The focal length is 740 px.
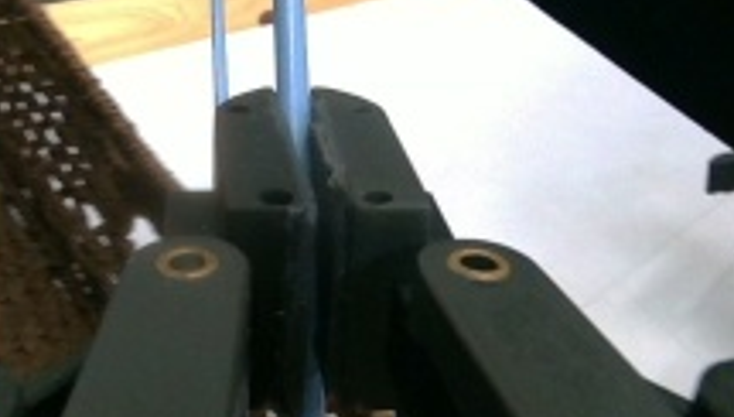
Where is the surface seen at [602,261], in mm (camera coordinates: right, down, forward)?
(148, 34, 507)

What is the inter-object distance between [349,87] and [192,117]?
5.16 inches

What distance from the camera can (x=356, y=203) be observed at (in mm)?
88

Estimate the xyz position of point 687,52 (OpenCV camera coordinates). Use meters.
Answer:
(0.497, -0.245, 1.271)

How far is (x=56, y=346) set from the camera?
0.314 m

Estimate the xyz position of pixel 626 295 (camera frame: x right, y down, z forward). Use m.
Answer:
(0.158, 0.054, 0.492)

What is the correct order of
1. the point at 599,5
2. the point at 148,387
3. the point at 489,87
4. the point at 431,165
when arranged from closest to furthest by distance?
the point at 148,387, the point at 431,165, the point at 489,87, the point at 599,5

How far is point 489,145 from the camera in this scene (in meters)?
0.555

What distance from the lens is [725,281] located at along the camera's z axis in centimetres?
53.8

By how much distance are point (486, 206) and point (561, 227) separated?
0.176 ft

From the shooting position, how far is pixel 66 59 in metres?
0.284

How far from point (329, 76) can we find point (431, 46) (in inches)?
4.63

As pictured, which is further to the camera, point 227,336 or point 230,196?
point 230,196

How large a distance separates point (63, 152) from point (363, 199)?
0.835ft

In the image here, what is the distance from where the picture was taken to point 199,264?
79 mm

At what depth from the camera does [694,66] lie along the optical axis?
4.159ft

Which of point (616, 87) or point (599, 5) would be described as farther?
point (599, 5)

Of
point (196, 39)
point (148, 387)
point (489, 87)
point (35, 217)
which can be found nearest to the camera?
point (148, 387)

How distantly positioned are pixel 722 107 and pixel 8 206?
1.170m

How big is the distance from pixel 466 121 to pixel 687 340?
0.204m

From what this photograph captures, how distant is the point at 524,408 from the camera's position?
0.204ft

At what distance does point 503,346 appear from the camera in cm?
7.0

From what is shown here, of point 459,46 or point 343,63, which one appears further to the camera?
point 459,46
